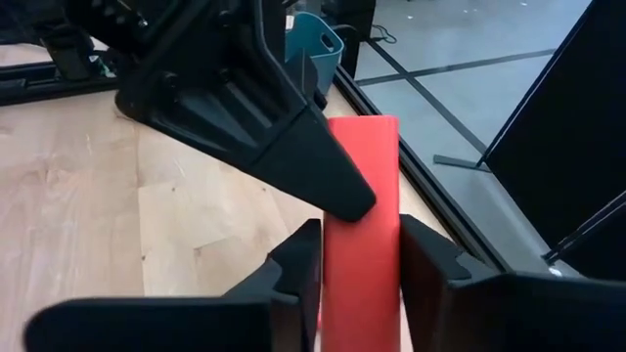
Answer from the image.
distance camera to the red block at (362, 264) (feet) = 0.3
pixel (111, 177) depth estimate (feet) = 1.2
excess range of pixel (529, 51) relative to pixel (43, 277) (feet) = 7.4
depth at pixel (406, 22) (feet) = 9.1
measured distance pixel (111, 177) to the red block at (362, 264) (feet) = 1.2
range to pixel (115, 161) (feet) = 1.2
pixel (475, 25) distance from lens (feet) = 9.2
